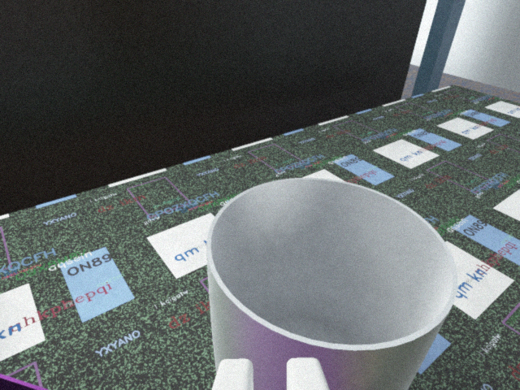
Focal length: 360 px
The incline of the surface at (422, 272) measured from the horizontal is 90 deg.
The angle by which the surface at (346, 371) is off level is 90 deg.
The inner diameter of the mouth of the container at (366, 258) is 4.8 inches.
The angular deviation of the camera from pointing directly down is 56 deg.
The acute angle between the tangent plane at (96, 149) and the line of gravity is 0 deg.
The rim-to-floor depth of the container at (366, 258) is 5.5 inches.
